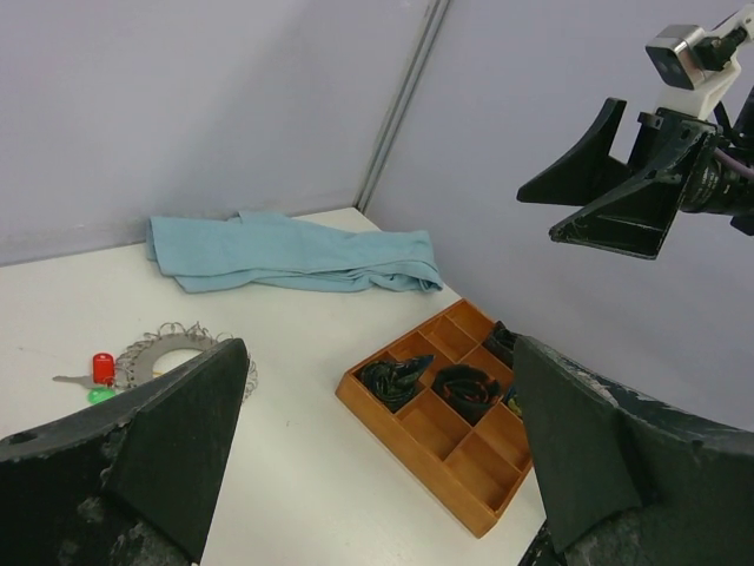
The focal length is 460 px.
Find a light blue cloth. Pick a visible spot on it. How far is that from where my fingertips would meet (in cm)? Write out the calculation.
Where the fingertips would meet: pixel (376, 341), depth: about 14.9 cm
Light blue cloth: pixel (268, 248), depth: about 78.9 cm
Forward = object depth - fingertip depth = 78.9 - 14.9 = 64.0 cm
Right of the fingertips: about -19.7 cm
Down from the fingertips: about -7.7 cm
Straight-line distance = sqrt(forward^2 + right^2 + down^2) = sqrt(64.0^2 + (-19.7)^2 + (-7.7)^2) = 67.4 cm
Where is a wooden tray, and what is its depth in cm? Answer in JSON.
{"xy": [473, 466], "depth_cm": 63.2}
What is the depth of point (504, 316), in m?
0.984
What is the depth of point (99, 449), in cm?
7.1
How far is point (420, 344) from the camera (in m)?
0.747
